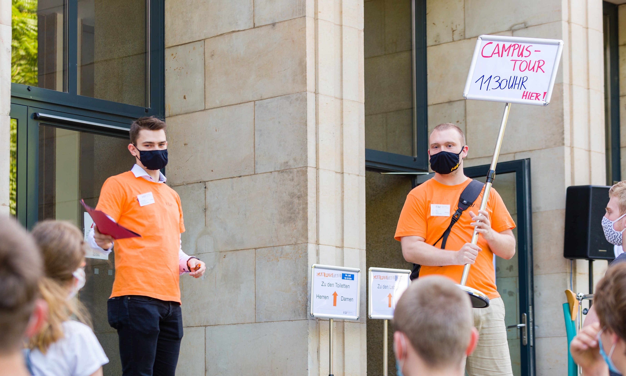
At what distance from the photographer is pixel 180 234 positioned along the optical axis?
37.2ft

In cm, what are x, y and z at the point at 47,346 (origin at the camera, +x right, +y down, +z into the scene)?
(-87, 52, 556)

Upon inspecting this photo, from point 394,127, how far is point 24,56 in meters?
5.97

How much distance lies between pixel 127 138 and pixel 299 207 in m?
2.16

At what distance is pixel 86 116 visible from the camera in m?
14.3

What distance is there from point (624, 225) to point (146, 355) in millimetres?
2745

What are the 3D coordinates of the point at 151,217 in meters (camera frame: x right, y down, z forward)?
(-0.94, 0.17, 9.87)

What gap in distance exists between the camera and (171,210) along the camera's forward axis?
33.4 ft

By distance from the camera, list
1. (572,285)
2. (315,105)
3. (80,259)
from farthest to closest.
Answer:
(572,285)
(315,105)
(80,259)

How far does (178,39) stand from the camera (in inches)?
626

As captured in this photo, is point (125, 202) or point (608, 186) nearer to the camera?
point (125, 202)

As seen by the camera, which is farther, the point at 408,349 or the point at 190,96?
the point at 190,96

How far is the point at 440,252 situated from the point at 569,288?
21.6 feet

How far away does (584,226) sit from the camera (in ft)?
53.3

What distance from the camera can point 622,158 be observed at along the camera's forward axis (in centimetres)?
2134

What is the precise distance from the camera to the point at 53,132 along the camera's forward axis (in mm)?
13687

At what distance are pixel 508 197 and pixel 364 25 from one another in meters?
2.77

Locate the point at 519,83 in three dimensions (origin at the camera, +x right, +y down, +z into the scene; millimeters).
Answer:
(1448, -730, 11852)

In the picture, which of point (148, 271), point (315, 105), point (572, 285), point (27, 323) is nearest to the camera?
point (27, 323)

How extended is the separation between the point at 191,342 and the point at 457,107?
5049mm

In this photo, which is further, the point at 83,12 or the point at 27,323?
the point at 83,12

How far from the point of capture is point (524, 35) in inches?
703

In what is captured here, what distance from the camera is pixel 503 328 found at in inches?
404
